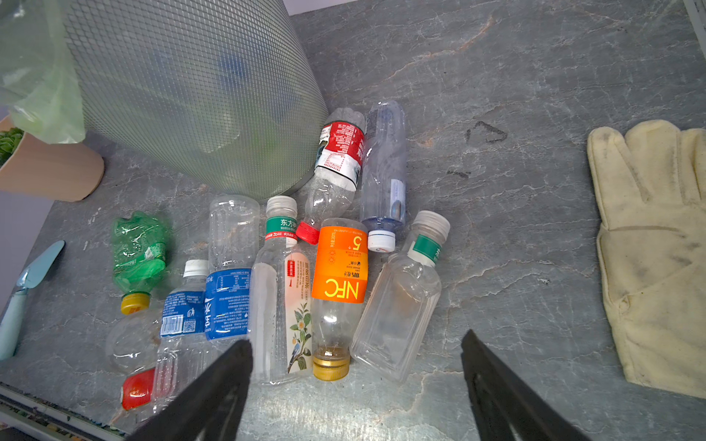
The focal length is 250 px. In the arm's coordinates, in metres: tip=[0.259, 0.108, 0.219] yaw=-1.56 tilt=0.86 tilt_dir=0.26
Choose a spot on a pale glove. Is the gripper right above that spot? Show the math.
Pale glove: pixel (649, 248)
Going straight down, the gripper lands at: (399, 329)
Offset right in the picture ≈ 0.234 m
Offset up in the picture ≈ 0.063 m
Picture right, in the arm's axes = (cos(yaw), sin(yaw)) = (cos(-1.56), sin(-1.56)) = (0.011, -1.000)
Picture up, in the arm's axes = (-sin(yaw), cos(yaw)) = (1.000, 0.011)
Move = offset right × picture right + offset up × picture up = 0.234 × (0.011, -1.000) + 0.063 × (1.000, 0.011) = (0.066, -0.233) m
Goal = tip + move = (0.259, 0.108) + (0.066, -0.233) = (0.325, -0.125) m
Distance to move = √(0.066² + (-0.233)²) = 0.242 m
Lined up (within 0.02 m)? 0.242 ≥ 0.02, so no
